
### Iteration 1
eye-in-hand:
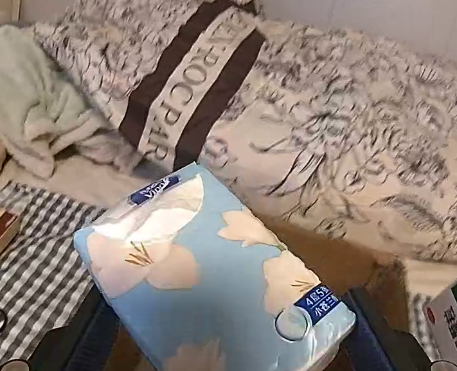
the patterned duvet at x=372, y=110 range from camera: 0.62 meters.

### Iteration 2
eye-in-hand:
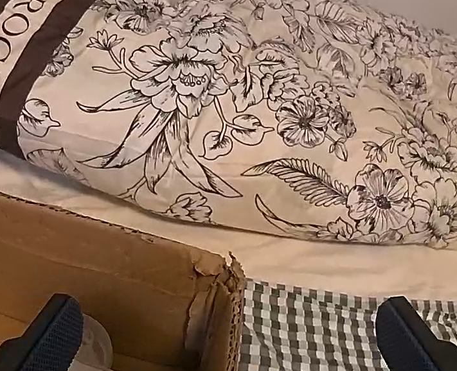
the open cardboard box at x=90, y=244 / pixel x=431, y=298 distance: 0.42 meters.

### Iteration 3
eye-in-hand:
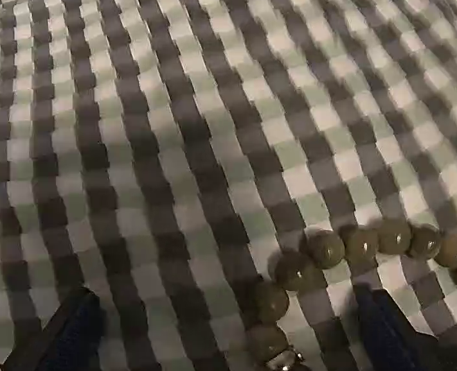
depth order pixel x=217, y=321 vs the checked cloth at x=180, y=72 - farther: The checked cloth at x=180, y=72.
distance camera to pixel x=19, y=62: 0.16 meters.

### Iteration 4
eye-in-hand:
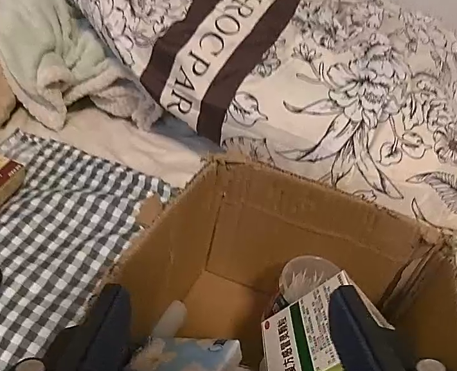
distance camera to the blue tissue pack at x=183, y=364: 0.25 meters.
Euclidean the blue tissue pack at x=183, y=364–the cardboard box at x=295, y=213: 0.17 meters.
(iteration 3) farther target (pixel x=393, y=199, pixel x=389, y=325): Pixel x=393, y=199.
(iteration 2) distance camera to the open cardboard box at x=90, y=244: 0.25 meters.
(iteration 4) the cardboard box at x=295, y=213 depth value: 0.35 meters.
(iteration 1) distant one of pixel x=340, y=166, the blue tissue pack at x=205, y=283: Pixel x=340, y=166.
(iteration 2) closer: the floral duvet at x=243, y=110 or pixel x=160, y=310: Pixel x=160, y=310.
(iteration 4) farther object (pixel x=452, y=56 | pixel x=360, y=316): Pixel x=452, y=56.
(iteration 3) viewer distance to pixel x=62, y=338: 0.08 meters.
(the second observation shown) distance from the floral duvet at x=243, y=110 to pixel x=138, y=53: 0.14 meters.
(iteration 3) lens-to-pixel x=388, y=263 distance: 0.12 meters.
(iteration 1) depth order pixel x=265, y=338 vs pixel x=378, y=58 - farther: Pixel x=378, y=58.
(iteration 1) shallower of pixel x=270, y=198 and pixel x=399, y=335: Pixel x=399, y=335.
